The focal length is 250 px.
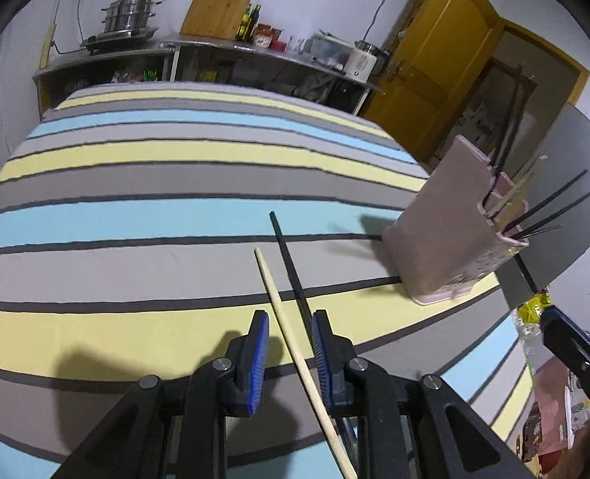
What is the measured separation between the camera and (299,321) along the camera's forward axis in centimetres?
16.6

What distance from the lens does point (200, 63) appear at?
3.391 feet

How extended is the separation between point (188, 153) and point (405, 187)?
13.18 inches

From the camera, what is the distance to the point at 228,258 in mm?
179

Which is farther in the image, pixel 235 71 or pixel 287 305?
pixel 235 71

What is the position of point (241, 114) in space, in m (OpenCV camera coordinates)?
(-0.084, -0.200, 0.347)

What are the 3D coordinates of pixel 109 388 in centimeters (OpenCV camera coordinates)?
(-10.9, 8.5, 9.1)

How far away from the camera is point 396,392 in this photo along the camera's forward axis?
0.064 meters

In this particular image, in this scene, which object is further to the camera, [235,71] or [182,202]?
[235,71]

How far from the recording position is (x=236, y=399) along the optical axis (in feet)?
0.211

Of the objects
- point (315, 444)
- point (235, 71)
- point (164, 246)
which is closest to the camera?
point (315, 444)

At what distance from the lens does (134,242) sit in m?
0.157

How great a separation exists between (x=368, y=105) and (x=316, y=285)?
1.510m

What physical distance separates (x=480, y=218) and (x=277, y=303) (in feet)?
0.567

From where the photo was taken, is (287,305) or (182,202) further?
(182,202)

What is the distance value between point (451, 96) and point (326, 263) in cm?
199.9

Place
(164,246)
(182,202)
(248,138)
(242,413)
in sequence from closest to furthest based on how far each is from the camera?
(242,413) < (164,246) < (182,202) < (248,138)

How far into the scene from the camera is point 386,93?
4.168 ft

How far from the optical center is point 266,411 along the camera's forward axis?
0.392 ft

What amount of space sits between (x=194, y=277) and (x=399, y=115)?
1.751m

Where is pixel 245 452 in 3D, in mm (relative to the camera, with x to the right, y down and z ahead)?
(-28, 121, 98)

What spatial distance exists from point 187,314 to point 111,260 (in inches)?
2.84

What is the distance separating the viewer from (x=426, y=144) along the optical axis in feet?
5.739
